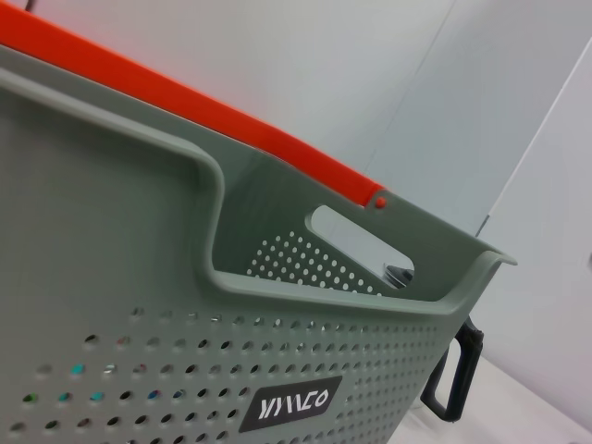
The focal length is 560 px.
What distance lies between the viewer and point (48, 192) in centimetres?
13.4

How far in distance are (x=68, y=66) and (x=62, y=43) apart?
0.59 inches

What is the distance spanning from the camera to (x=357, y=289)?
44.6 centimetres

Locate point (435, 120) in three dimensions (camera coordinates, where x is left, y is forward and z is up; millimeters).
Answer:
(-179, 698, 130)

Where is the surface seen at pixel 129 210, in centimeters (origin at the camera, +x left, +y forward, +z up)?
(4.2, 14.8, 0.4)

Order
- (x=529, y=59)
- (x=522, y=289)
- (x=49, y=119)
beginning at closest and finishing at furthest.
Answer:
(x=49, y=119) → (x=529, y=59) → (x=522, y=289)

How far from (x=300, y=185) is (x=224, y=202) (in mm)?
68

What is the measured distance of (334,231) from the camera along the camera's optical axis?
26.70 inches

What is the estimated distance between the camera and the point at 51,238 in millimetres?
140

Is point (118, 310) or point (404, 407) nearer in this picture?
point (118, 310)

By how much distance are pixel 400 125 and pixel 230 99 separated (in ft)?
0.821

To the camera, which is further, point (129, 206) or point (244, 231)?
point (244, 231)

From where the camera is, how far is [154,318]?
17.2cm

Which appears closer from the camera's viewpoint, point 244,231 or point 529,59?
point 244,231

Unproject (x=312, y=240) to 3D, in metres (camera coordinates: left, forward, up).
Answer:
(-0.019, 0.479, -0.012)

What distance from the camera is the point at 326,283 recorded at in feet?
1.523

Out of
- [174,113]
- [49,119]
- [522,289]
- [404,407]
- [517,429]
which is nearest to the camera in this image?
[49,119]

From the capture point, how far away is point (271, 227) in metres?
0.499

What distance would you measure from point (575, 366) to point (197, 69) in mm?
707

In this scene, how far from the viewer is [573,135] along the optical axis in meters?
0.878

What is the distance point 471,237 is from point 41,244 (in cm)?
31.0

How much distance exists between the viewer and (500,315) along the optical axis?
915 millimetres

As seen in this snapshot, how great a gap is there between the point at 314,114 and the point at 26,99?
0.454 metres
